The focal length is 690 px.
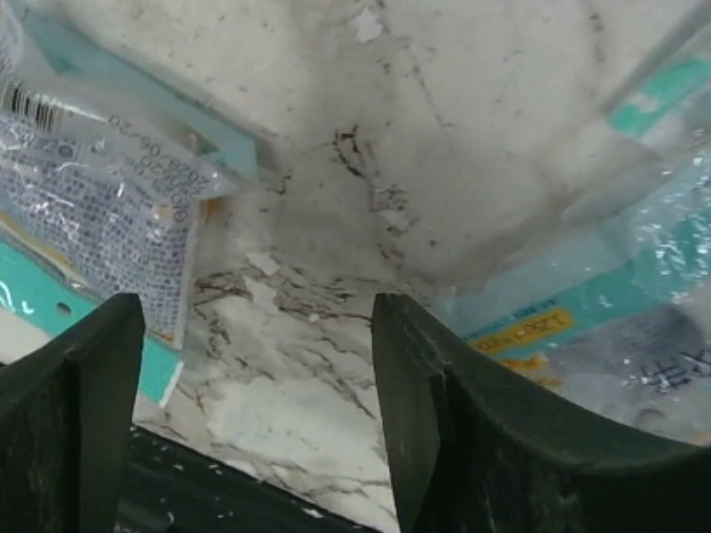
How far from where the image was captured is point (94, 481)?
0.106 meters

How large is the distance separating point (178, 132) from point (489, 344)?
0.084 m

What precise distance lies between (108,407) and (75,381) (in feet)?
0.065

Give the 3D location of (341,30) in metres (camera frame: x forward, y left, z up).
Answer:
(0.140, 0.003, 0.049)

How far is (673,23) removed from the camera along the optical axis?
0.129m

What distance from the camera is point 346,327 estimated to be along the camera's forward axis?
0.184m

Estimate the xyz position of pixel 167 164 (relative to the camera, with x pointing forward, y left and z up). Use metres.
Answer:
(0.151, 0.042, 0.023)

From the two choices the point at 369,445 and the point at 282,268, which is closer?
the point at 282,268

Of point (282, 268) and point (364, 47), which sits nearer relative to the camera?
point (364, 47)

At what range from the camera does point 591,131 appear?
5.62 inches

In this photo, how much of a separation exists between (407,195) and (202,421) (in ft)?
0.348

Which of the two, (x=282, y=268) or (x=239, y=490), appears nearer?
(x=282, y=268)

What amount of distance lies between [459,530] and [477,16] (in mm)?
95

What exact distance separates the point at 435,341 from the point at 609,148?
62 mm

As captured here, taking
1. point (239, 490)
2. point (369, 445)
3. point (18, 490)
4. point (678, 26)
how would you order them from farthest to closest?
point (239, 490)
point (369, 445)
point (678, 26)
point (18, 490)

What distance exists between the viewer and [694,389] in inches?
6.36

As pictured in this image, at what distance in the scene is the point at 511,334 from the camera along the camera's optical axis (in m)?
0.154

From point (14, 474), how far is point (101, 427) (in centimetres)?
3.7

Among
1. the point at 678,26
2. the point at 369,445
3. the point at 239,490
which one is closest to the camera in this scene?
the point at 678,26

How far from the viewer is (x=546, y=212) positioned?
15.5 cm

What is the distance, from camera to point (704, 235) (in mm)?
140

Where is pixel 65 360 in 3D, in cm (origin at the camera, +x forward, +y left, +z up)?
(9.8, 4.3, -1.4)

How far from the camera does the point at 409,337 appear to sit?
0.113 meters
